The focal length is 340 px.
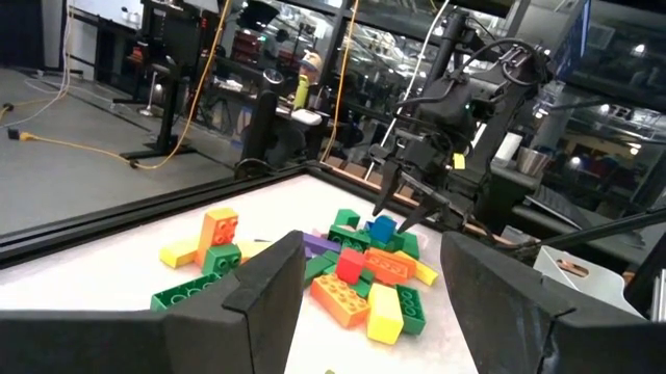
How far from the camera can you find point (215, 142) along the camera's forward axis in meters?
3.32

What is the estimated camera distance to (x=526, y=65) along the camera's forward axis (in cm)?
60.9

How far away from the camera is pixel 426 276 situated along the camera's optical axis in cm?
50.0

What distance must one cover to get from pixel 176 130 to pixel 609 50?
4069 mm

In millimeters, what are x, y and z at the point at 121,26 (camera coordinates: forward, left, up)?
(3433, 2213, 1697)

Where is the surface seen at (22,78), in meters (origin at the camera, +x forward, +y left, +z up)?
(3.473, 3.263, 1.172)

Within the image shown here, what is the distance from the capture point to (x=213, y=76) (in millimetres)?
2820

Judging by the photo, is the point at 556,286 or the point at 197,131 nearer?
the point at 556,286

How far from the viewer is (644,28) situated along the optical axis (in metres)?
2.98

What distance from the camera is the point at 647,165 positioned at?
3096mm

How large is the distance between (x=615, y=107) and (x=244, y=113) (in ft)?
11.27

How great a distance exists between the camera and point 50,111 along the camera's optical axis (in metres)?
2.87

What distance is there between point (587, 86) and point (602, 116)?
316mm

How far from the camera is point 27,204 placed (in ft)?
5.45

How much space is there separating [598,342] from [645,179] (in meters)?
4.20

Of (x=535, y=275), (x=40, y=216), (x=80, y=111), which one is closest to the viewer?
(x=535, y=275)

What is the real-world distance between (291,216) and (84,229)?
0.29m

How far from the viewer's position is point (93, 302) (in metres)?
0.29

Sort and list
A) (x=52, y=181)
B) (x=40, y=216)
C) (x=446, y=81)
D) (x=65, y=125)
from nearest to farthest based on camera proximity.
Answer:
(x=446, y=81)
(x=40, y=216)
(x=52, y=181)
(x=65, y=125)

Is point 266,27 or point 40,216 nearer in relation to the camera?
point 40,216

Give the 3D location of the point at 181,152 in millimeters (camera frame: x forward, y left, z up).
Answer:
(2948, 1356, 340)

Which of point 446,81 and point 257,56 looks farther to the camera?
point 257,56

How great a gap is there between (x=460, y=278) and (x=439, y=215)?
69.5 centimetres
